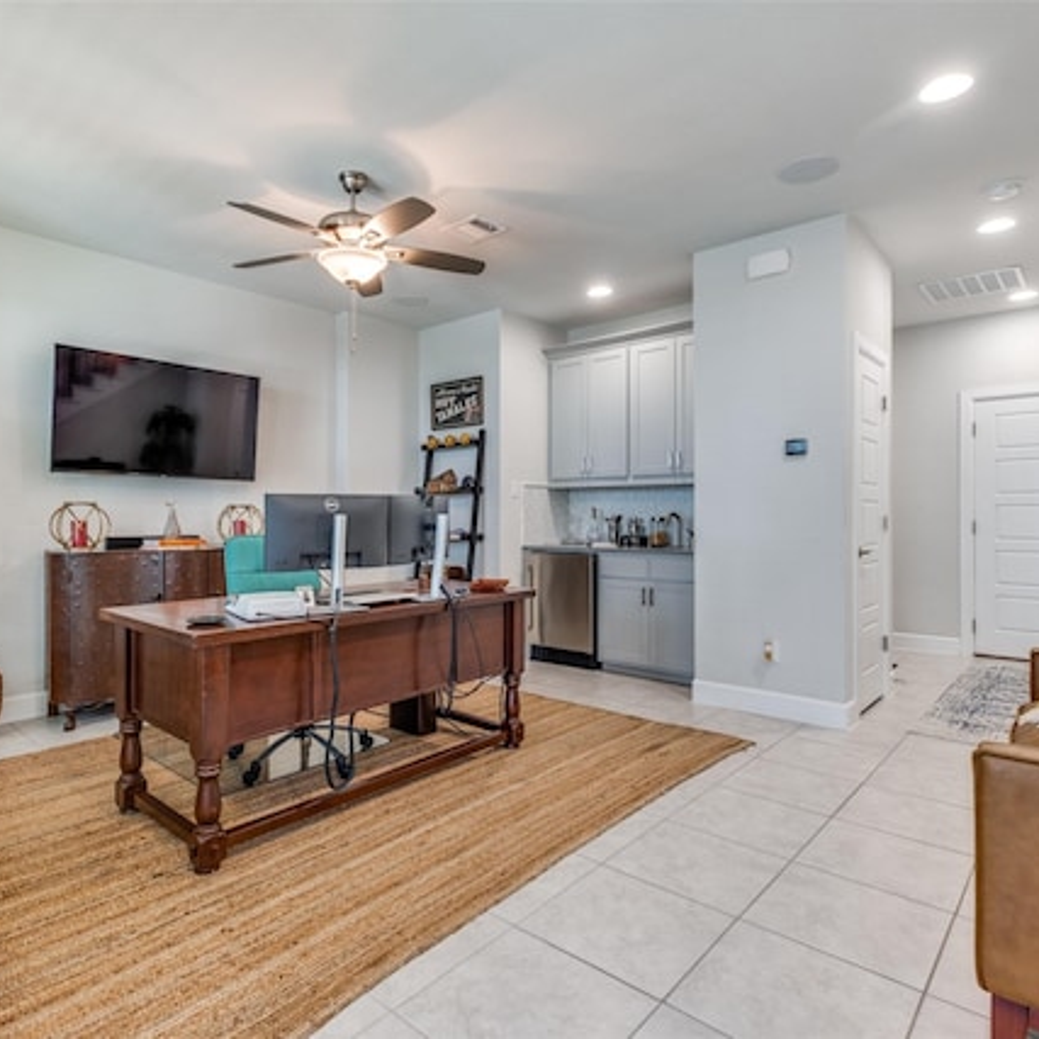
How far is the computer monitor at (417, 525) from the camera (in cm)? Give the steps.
Edge pixels: (413, 494), (413, 563)
Actual size ≈ 29.1 cm
Apparent size = 563 − 494 = 69 px
Focal length ≈ 700 px
Depth = focal length × actual size / apparent size = 700 × 29.1 / 69 = 295.2 cm
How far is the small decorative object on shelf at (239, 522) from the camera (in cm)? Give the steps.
Edge pixels: (216, 522), (263, 522)
Actual size ≈ 32.6 cm
Apparent size = 263 − 216 = 47 px
Depth = focal length × actual size / apparent size = 700 × 32.6 / 47 = 485.5 cm
